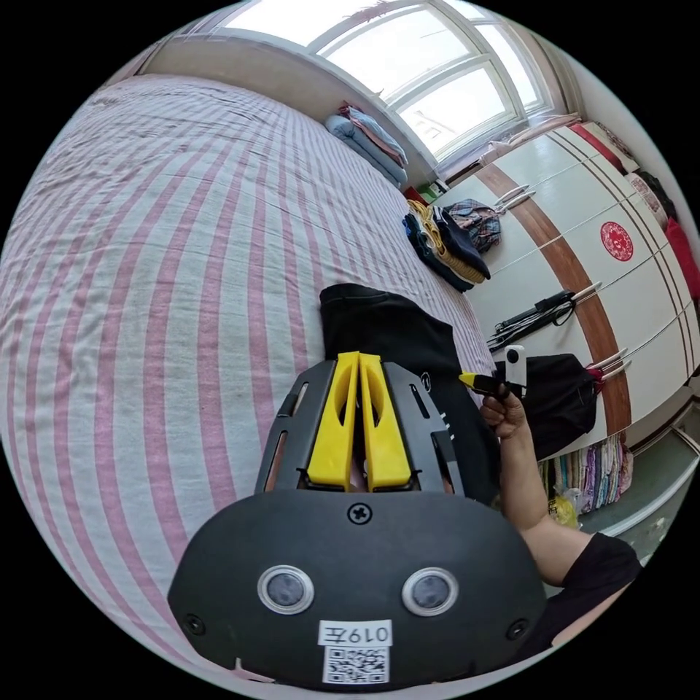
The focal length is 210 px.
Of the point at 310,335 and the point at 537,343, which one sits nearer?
the point at 310,335

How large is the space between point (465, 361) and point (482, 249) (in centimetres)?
135.0

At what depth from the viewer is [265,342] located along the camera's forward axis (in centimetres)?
15.2

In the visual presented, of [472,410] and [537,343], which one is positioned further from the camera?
[537,343]

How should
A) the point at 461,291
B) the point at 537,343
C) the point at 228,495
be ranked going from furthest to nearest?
the point at 537,343 > the point at 461,291 > the point at 228,495

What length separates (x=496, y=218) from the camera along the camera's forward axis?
1.18m

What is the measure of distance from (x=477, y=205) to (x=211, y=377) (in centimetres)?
201.9

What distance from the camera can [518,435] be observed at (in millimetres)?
292

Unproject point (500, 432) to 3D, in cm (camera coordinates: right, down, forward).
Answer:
(27.3, 14.6, 30.6)

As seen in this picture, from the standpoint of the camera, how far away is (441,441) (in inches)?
2.80

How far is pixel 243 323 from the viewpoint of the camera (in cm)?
14.4

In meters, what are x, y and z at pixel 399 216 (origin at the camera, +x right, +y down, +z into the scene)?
(0.196, -0.573, 0.732)

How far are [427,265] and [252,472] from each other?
0.74 meters

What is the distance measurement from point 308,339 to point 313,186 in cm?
35.8

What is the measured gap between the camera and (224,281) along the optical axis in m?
0.14

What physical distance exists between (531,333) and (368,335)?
1.56 m

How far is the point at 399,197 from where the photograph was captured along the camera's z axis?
3.075 ft

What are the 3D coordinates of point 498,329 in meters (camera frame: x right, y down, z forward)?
(1.077, -0.177, 1.294)

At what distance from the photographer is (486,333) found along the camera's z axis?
4.538 feet

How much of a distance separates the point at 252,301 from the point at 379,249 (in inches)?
13.19

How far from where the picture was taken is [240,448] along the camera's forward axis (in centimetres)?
11.2

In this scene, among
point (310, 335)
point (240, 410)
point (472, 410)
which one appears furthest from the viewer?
point (472, 410)

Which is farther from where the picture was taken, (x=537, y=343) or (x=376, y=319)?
(x=537, y=343)
